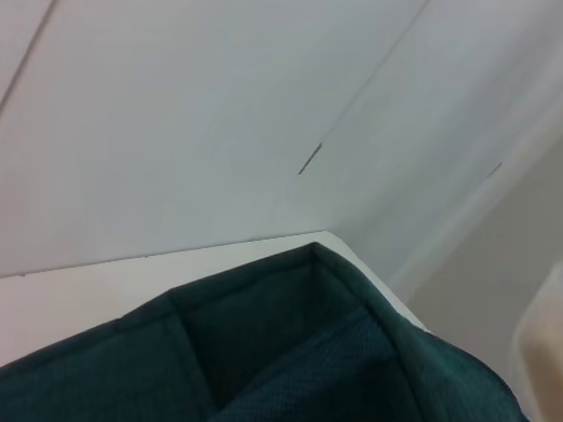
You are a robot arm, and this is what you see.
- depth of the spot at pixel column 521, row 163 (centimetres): 150.6
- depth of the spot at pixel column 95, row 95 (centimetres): 42.9
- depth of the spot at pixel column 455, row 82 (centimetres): 84.0
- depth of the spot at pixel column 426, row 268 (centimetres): 167.7
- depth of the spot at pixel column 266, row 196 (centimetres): 71.9
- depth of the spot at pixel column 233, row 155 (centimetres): 60.4
